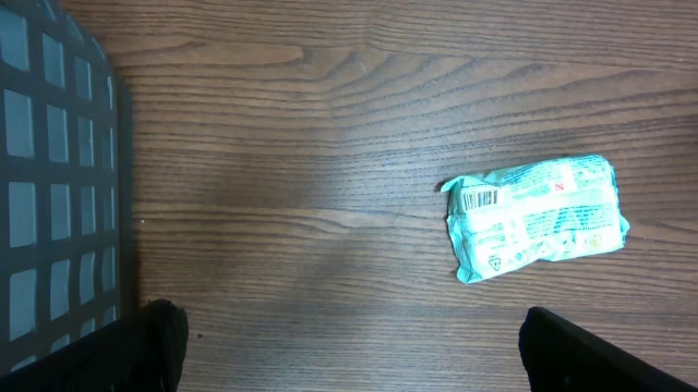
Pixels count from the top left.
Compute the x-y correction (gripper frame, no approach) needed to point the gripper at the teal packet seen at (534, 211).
131 mm to the right, then 46 mm down
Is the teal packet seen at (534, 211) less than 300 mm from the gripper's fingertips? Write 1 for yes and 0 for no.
1
